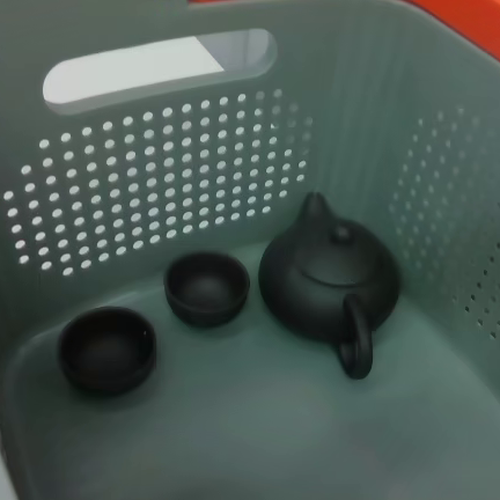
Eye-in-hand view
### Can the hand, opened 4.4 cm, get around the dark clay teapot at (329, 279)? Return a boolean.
false

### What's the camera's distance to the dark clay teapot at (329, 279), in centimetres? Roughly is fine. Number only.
39

